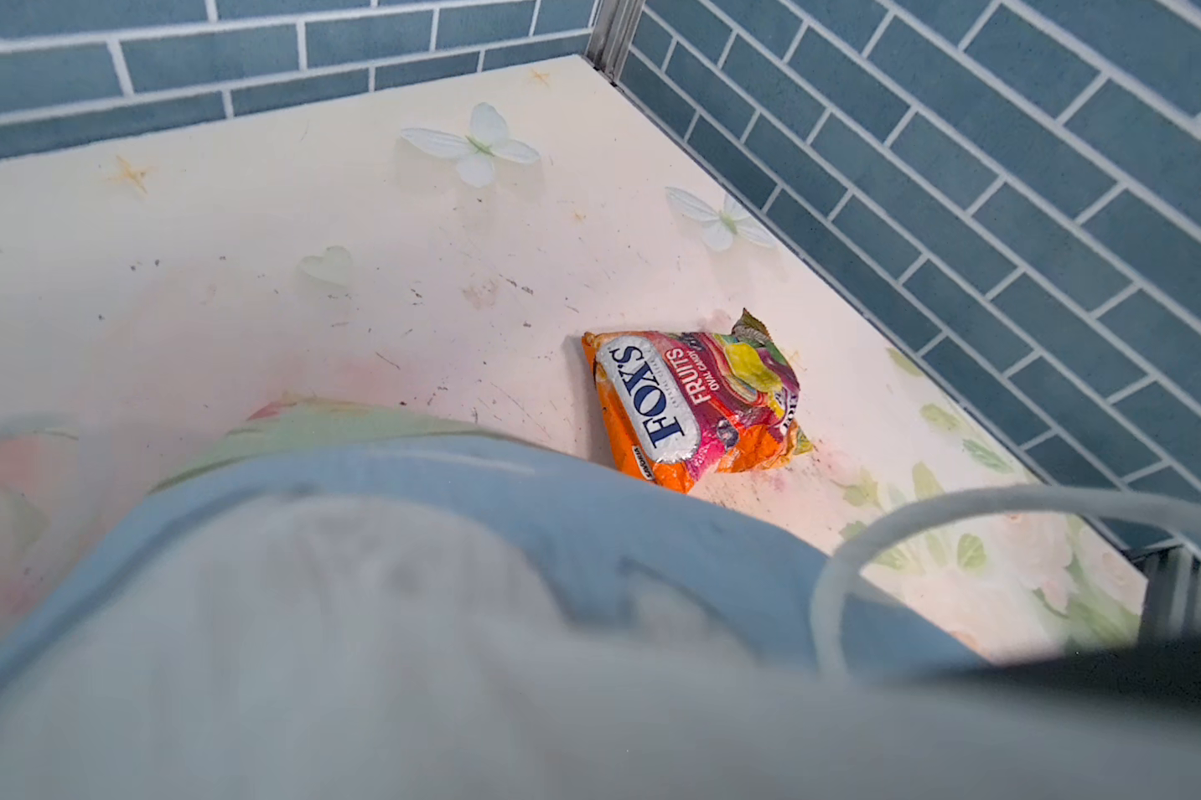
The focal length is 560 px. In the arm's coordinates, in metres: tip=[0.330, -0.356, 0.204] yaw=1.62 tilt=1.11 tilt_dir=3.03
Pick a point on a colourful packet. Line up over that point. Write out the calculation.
Colourful packet: at (697, 393)
Going straight down, the gripper lands at: (434, 790)
Error right in the picture ≈ 0.126 m
Error up in the picture ≈ 0.189 m
Picture right, in the arm's axes = (cos(yaw), sin(yaw)) = (cos(1.62), sin(1.62)) = (-0.049, 0.999)
Picture up, in the arm's axes = (-sin(yaw), cos(yaw)) = (-0.999, -0.049)
Move = error right × picture right + error up × picture up = 0.126 × (-0.049, 0.999) + 0.189 × (-0.999, -0.049) = (-0.195, 0.117) m
Target = tip + move = (0.330, -0.356) + (-0.195, 0.117) = (0.135, -0.239) m
Distance to move = √((-0.195)² + 0.117²) = 0.227 m
Already lined up (within 0.02 m)? 0.227 ≥ 0.02, so no
